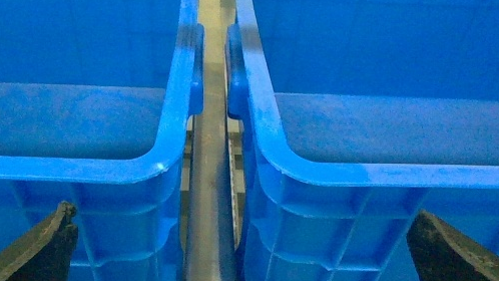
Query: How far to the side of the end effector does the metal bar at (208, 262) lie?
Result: 0.008 m left
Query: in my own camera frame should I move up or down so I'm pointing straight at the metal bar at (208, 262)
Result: Down
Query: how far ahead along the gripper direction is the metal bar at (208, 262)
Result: Approx. 0.145 m
